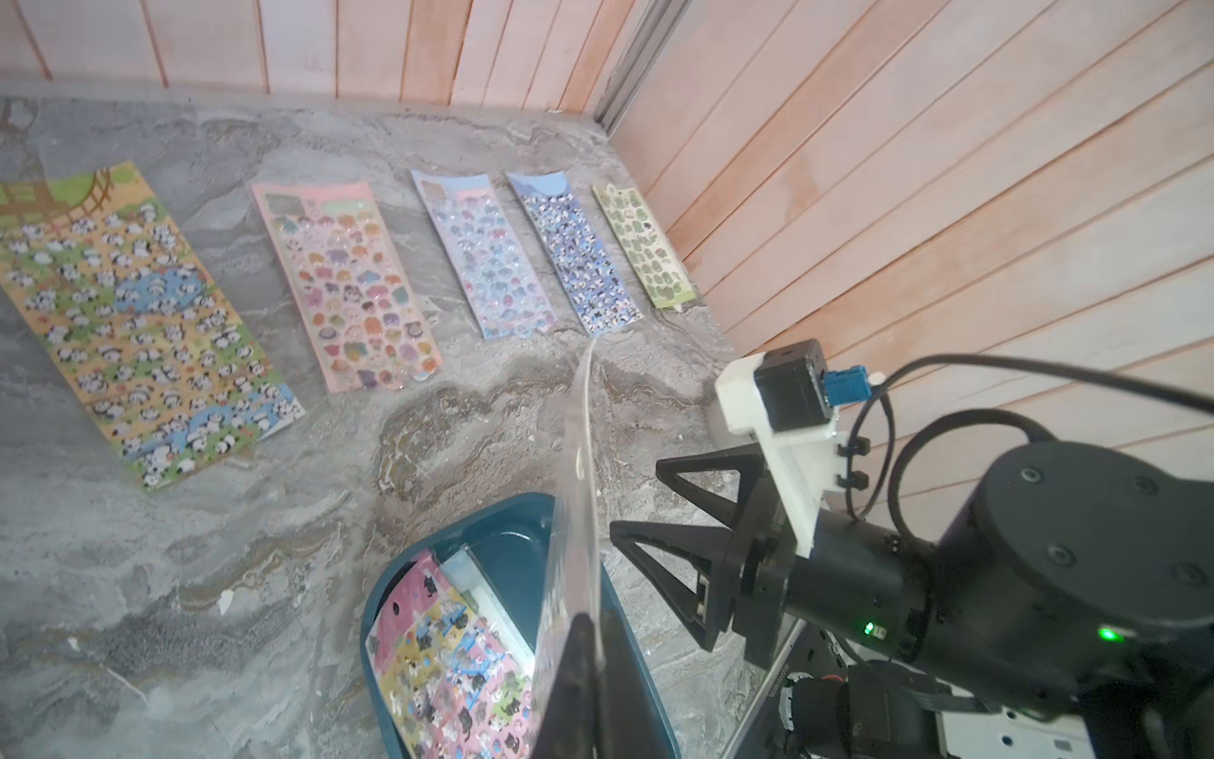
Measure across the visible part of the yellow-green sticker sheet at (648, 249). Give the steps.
True size ≈ 19.2 cm
Opposite edges: (612, 185), (679, 304)
Size in pixels = √((679 - 612)² + (304 - 185)²) = 137 px
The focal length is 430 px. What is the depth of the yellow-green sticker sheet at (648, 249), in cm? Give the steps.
Depth = focal length · true size / size in pixels = 430 · 19.2 / 137 = 60.3 cm
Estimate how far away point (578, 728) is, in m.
0.06
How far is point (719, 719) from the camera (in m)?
0.40
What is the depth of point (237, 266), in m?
0.33
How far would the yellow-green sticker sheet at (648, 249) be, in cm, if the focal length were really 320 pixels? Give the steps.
Depth = focal length · true size / size in pixels = 320 · 19.2 / 137 = 44.8 cm
